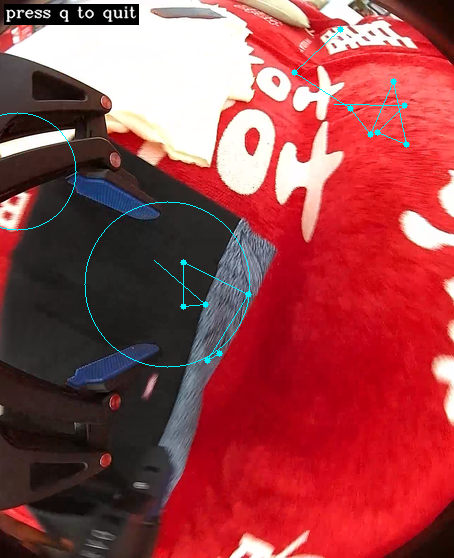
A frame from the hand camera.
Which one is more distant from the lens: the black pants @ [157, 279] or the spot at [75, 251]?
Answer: the black pants @ [157, 279]
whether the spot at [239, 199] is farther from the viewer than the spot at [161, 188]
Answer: yes
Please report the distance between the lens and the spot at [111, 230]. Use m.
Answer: 0.133 meters
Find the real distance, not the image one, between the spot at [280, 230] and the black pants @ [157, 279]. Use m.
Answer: 0.145 meters
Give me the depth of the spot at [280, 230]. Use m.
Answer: 0.226 meters
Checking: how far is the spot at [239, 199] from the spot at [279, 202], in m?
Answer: 0.052 meters
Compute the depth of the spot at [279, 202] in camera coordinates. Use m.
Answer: 0.226 meters
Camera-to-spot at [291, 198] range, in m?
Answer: 0.230 meters
